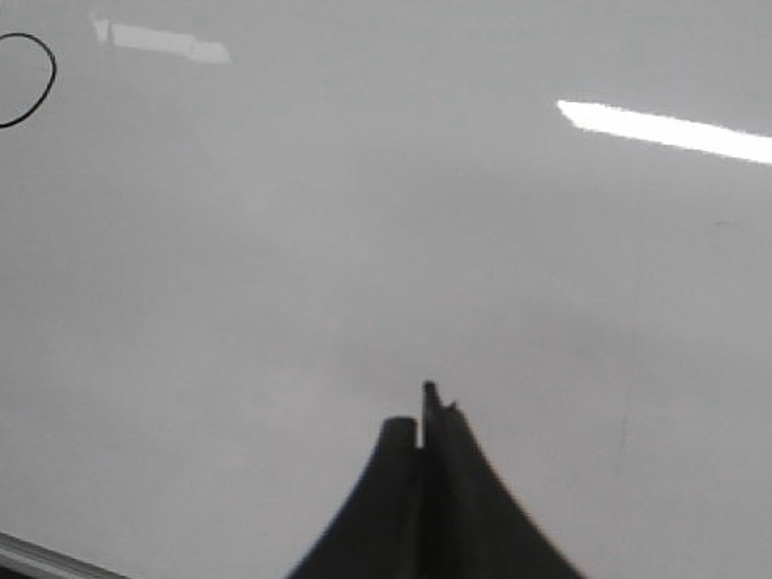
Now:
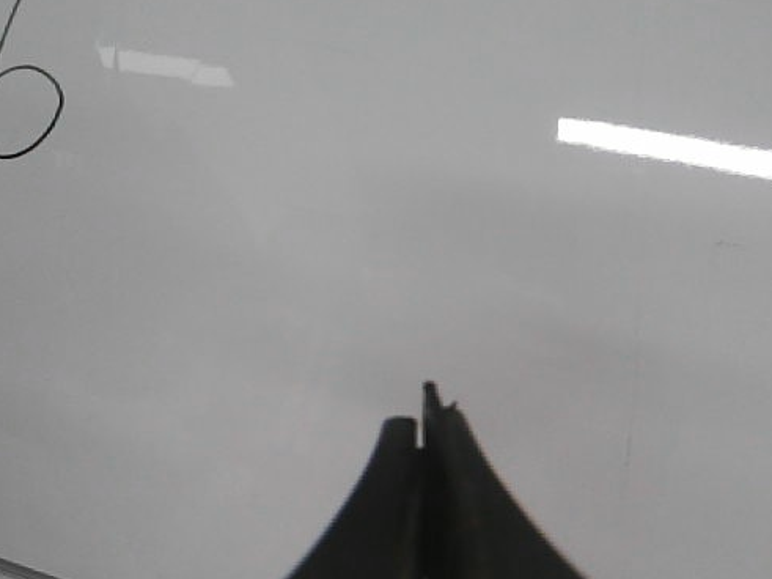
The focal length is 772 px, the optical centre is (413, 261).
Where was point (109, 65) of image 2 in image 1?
[103, 38]
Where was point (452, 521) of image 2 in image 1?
on the gripper
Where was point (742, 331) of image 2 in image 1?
[736, 315]
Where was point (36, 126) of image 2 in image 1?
[29, 96]
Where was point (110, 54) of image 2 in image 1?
[105, 27]
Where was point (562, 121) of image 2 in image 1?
[561, 103]
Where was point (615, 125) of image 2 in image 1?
[615, 107]
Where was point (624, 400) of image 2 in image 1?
[617, 382]
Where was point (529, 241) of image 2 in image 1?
[525, 222]
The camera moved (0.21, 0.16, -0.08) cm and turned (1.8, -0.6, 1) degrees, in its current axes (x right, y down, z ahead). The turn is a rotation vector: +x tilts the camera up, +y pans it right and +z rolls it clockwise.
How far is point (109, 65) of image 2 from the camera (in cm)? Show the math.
In image 1: (103, 38)
Lens distortion: small
Corrected for the turn = (103, 38) rotated by (-1.8, 0.6, -1) degrees = (111, 70)
Disparity in y = 70 - 65 = 5 px, too small to triangulate
Depth by eye ~ 38.8 cm
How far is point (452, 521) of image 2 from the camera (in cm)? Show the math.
In image 1: it moves with the camera, so can't triangulate
Depth by eye ~ 8.4 cm
